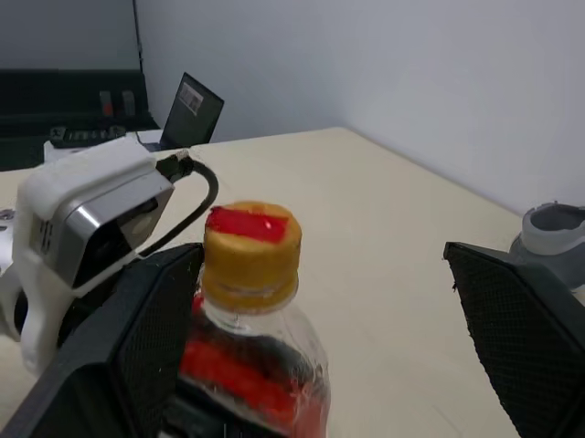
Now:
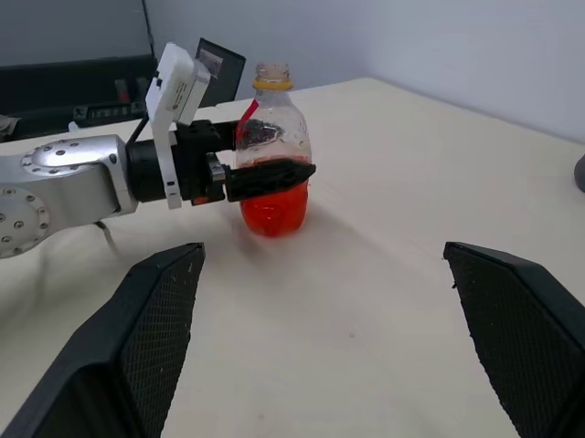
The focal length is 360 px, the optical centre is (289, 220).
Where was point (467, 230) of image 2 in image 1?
[407, 307]
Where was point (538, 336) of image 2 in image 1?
on the gripper
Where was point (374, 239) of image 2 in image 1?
[319, 313]
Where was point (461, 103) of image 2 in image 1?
[424, 164]
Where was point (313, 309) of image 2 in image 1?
hidden
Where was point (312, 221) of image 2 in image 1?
hidden
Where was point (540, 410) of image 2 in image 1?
on the gripper
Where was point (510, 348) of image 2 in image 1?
on the gripper
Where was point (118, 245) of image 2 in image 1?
hidden
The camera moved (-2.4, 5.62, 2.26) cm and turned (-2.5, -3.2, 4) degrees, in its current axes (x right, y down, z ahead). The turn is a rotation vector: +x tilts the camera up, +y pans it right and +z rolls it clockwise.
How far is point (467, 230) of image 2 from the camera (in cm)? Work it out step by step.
Same point in image 1: (407, 307)
Lens distortion: small
Without the rotation = (407, 307) rotated by (2.5, 3.2, -4) degrees = (434, 283)
Shift in y = 283 - 230 = 53 px
Pixels from centre = 283 - 220 = 63 px
Depth = (focal length * move down - pixels from centre * move ahead) / shift = (360 * 5.62 - 63 * 2.26) / 53 = (2023.2 - 142.38) / 53 = 1880.82 / 53 = 35.5 cm
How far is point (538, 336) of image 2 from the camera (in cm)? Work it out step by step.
Same point in image 1: it moves with the camera, so can't triangulate
Depth ~ 6.5 cm
